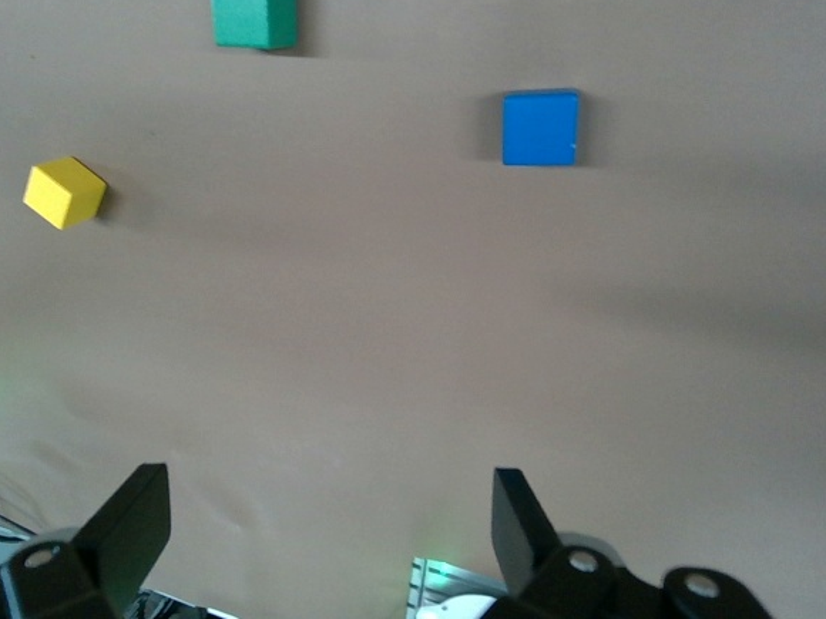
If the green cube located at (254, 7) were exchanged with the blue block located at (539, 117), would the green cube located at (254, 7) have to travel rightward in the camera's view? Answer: yes
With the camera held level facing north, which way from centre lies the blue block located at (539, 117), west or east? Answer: east
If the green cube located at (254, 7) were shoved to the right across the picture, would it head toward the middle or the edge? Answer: the middle
